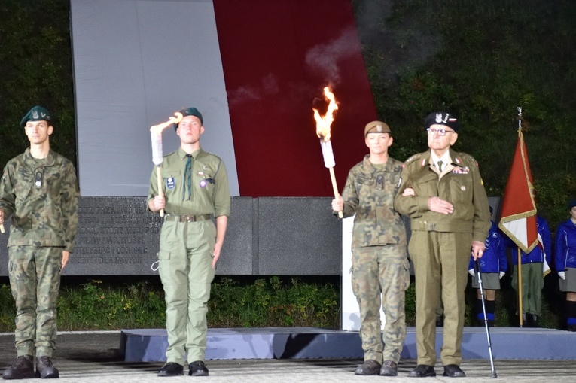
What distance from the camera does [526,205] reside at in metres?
16.1

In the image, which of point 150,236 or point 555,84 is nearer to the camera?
point 150,236

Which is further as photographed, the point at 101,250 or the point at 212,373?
the point at 101,250

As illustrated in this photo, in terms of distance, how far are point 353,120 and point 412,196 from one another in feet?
32.7

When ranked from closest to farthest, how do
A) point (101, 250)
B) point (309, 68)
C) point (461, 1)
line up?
point (101, 250)
point (309, 68)
point (461, 1)

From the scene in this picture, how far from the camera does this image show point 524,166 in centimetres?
1636

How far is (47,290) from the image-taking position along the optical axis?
30.2ft

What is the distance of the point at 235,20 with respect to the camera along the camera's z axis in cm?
2040

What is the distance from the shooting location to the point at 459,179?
31.1 feet

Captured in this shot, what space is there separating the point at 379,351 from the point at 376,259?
557 mm

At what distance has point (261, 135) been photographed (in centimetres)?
1870

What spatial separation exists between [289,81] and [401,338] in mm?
10202

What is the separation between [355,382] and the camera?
29.2 ft

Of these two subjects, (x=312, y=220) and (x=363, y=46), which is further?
(x=363, y=46)

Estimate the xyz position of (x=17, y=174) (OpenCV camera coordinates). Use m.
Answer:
(-1.57, -0.10, 9.37)

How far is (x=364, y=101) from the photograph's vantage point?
1996 centimetres

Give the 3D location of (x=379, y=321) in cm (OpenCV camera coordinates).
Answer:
(55, 79, 979)

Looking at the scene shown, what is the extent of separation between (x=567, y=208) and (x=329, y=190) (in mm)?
3400

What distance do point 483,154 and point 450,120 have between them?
462 inches

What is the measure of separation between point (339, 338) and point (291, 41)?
9.30 meters

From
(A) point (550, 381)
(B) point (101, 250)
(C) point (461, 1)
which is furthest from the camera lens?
(C) point (461, 1)

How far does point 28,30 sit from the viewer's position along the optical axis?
2146 centimetres

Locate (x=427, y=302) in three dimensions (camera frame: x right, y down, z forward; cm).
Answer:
(81, 64, 938)
